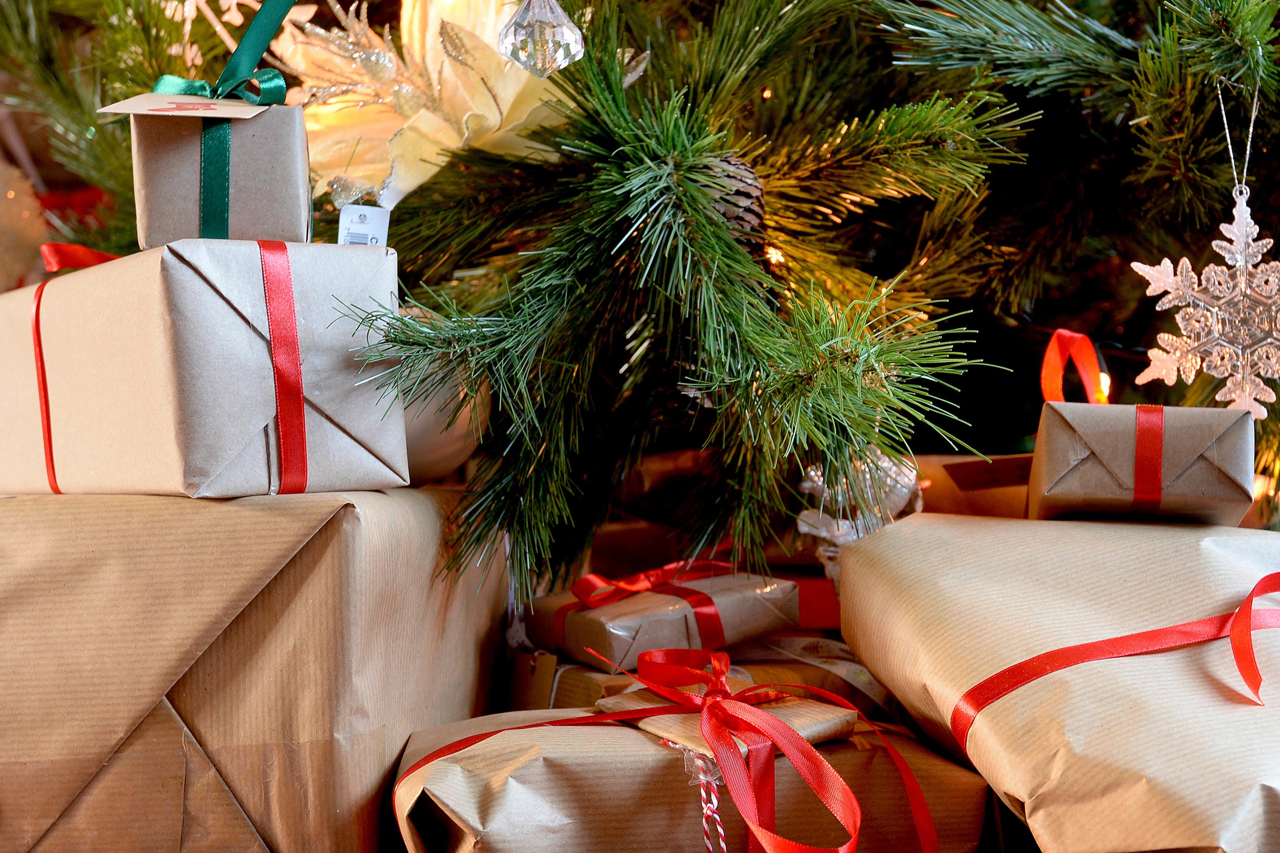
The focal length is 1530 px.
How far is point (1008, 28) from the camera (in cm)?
75.6
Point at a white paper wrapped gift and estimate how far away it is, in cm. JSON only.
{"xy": [180, 377], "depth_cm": 60.8}
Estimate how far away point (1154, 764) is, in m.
0.580
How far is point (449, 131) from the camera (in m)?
0.736
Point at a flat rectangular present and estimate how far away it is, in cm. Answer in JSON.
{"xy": [645, 849], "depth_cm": 63.2}
